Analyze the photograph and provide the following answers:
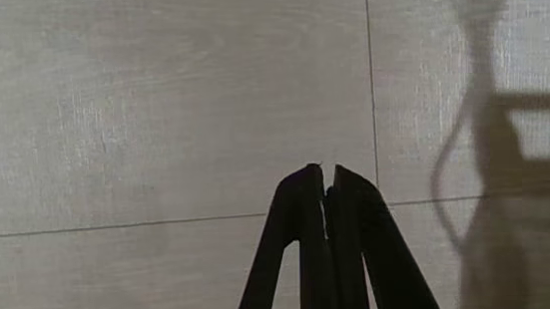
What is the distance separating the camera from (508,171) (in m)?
0.522

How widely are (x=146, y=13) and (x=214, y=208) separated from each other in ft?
0.532

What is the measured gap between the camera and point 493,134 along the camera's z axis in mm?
520

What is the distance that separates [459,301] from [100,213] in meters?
0.304

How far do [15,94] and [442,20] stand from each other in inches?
13.44

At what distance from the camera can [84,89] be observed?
52.0 cm

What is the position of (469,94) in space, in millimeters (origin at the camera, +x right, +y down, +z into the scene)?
(153, -47, 518)

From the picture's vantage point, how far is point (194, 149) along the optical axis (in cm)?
52.2

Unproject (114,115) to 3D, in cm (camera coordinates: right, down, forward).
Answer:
(-12.8, -3.1, 52.1)

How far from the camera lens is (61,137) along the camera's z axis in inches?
20.58

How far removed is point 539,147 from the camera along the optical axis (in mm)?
520

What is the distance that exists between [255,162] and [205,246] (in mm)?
80

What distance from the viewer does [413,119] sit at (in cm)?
51.9

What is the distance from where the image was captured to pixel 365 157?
521mm

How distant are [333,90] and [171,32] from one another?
0.135 m

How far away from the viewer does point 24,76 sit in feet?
1.705

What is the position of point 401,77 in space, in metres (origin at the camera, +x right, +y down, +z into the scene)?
(0.099, -0.060, 0.517)

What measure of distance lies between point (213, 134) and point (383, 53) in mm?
148
